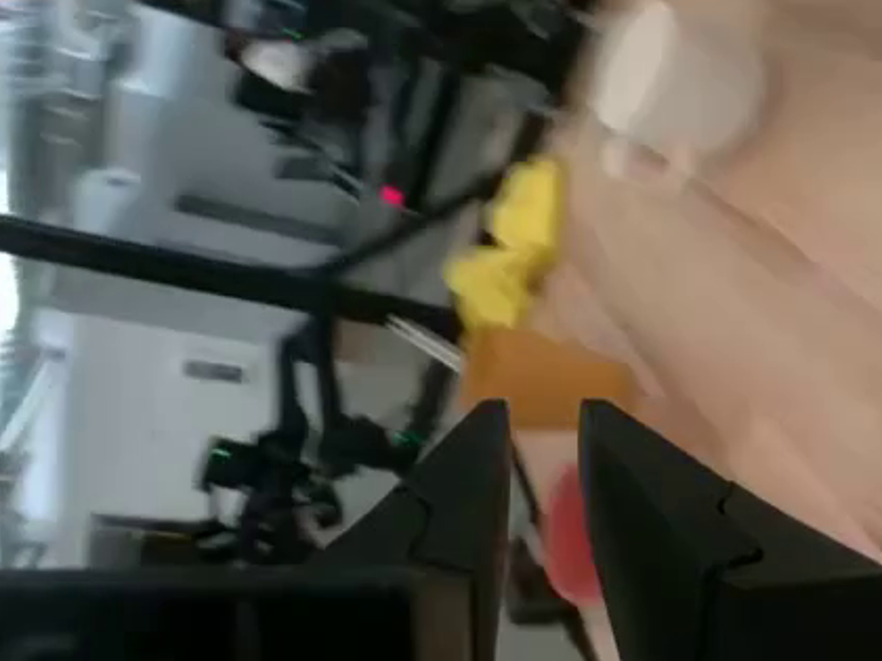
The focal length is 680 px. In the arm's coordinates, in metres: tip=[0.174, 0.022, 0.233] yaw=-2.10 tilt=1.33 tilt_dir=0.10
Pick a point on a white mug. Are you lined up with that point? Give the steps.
White mug: pixel (677, 87)
Going straight down, the gripper lands: right of the picture
Error right in the picture ~ -0.139 m
Error up in the picture ~ 0.305 m
Picture right, in the arm's axes = (cos(yaw), sin(yaw)) = (cos(-2.10), sin(-2.10)) = (-0.505, -0.863)
Picture up, in the arm's axes = (-sin(yaw), cos(yaw)) = (0.863, -0.505)
Move = error right * picture right + error up * picture up = -0.139 * (-0.505, -0.863) + 0.305 * (0.863, -0.505) = (0.333, -0.034) m
Target = tip + move = (0.174, 0.022) + (0.333, -0.034) = (0.507, -0.012) m
Distance to move = sqrt(0.333**2 + (-0.034)**2) = 0.335 m
Lined up (within 0.02 m)? 0.335 >= 0.02, so no
